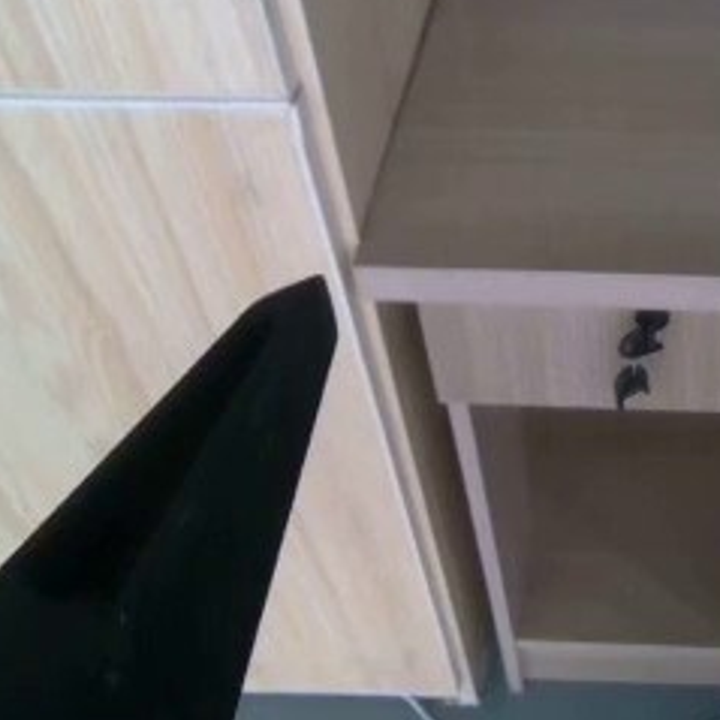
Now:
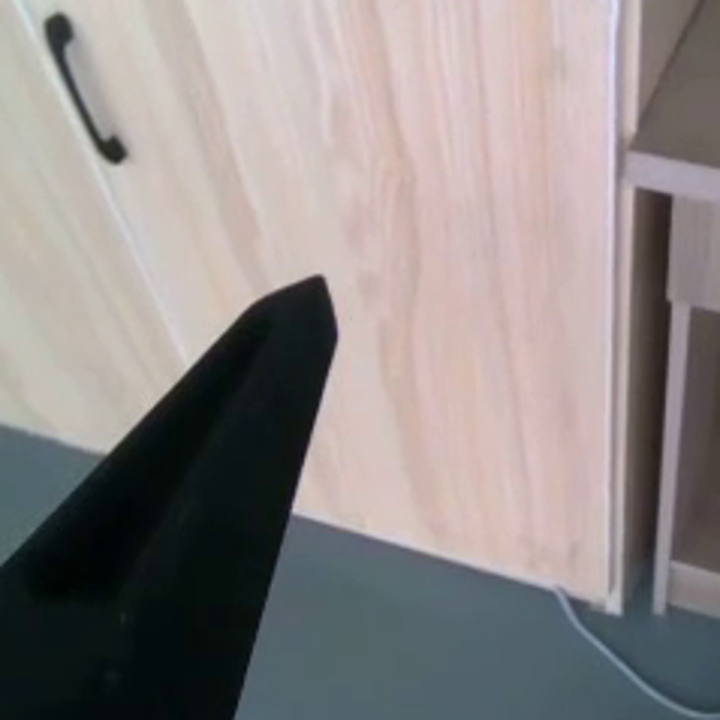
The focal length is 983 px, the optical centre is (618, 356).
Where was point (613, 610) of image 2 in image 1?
[468, 701]
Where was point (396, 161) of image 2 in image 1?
[91, 318]
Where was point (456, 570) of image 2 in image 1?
[291, 700]
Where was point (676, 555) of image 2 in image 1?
[520, 635]
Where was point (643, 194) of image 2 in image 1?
[384, 307]
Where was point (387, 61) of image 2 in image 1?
[46, 216]
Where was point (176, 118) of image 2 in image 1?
out of view
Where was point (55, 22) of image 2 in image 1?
out of view
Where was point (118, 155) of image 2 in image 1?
out of view
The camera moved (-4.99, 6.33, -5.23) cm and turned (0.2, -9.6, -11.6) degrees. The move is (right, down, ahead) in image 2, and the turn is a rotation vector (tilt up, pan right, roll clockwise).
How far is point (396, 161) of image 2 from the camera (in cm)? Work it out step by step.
Same point in image 1: (91, 318)
Lens distortion: small
Corrected for the turn = (91, 318) rotated by (-0.2, 9.6, 11.6) degrees = (303, 242)
Shift in x = 303 - 396 = -93 px
Pixels from centre = 303 - 618 = -315 px
Depth = (focal length * move right - pixels from centre * move ahead) / shift = (983 * (-4.99) - (-315) * (-5.23)) / (-93) = (-4905.17 - 1647.45) / (-93) = -6552.62 / (-93) = 70.5 cm
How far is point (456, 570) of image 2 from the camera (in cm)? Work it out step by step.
Same point in image 1: (291, 700)
Lens distortion: small
Corrected for the turn = (291, 700) rotated by (-0.2, 9.6, 11.6) degrees = (406, 635)
Shift in y = 635 - 570 = 65 px
Pixels from centre = 635 - 356 = 279 px
Depth = (focal length * move down - pixels from centre * move ahead) / shift = (983 * 6.33 - 279 * (-5.23)) / 65 = (6222.39 - (-1459.17)) / 65 = 7681.56 / 65 = 118.2 cm
